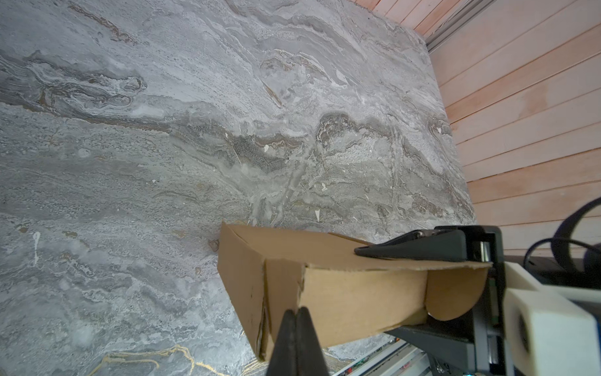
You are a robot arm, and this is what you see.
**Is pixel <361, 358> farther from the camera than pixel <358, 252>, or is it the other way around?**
pixel <361, 358>

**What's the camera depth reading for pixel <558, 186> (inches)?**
about 22.2 in

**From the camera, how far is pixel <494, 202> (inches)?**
about 26.2 in

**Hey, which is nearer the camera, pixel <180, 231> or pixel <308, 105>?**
pixel <180, 231>

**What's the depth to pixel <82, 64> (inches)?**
about 10.1 in

